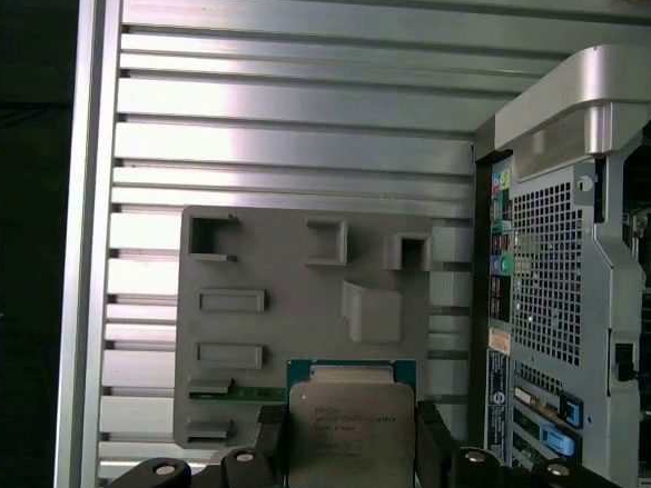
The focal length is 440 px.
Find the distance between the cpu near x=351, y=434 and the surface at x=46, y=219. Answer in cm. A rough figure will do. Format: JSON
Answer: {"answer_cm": 131}
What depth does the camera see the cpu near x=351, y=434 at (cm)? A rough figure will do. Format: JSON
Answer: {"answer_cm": 15}
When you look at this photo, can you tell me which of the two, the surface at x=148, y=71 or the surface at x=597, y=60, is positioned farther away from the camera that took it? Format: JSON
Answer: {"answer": "surface at x=148, y=71"}
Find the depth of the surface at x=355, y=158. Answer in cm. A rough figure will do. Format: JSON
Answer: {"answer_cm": 40}
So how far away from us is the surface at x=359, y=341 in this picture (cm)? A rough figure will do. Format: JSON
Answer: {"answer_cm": 25}
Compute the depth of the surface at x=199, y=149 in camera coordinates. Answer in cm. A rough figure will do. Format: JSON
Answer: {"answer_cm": 39}
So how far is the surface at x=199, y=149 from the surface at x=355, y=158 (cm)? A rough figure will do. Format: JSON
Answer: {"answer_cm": 14}
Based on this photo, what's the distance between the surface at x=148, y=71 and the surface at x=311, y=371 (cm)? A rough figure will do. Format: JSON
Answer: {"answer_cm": 34}
